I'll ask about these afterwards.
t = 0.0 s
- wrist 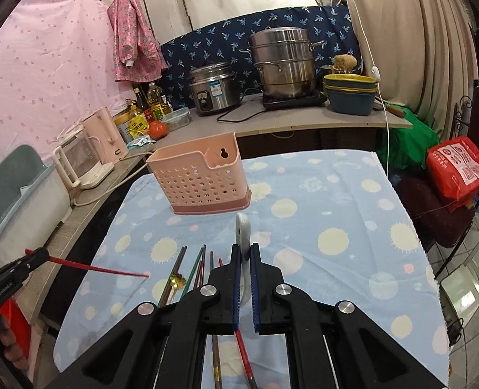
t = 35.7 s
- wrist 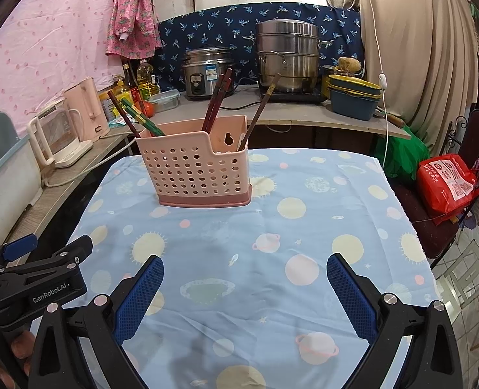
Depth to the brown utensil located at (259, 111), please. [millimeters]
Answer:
Around 298 millimeters
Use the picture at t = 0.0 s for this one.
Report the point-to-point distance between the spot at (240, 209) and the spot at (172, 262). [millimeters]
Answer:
Around 173 millimeters
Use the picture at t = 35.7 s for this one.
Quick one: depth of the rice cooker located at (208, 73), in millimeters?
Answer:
Around 784 millimeters
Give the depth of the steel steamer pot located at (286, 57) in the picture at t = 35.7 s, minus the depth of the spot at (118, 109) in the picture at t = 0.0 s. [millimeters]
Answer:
-379 millimeters
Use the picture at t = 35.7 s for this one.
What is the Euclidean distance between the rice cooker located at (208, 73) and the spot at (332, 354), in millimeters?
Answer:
Around 989 millimeters
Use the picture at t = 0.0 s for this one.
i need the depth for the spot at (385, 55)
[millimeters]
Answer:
Around 644 millimeters
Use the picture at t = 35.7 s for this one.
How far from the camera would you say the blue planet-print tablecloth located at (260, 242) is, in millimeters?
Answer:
Around 293 millimeters
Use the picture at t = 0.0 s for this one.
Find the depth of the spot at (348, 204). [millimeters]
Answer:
Around 346 millimeters
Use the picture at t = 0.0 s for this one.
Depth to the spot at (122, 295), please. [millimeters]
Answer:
Around 303 millimeters
